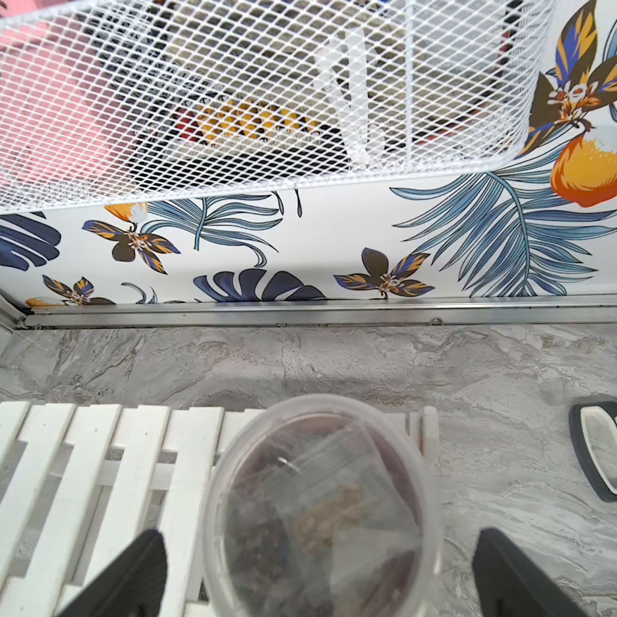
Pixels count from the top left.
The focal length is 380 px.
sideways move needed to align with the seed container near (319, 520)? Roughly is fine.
2 mm left.

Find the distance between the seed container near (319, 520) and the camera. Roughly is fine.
~107 mm.

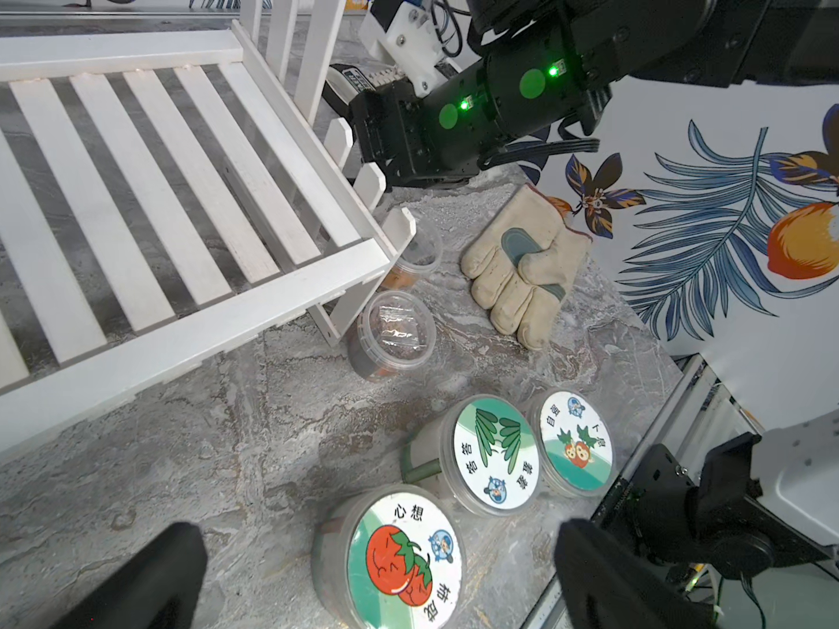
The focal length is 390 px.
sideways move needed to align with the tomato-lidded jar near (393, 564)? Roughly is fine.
7 mm right.

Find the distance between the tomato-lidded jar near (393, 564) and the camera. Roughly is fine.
~232 mm.

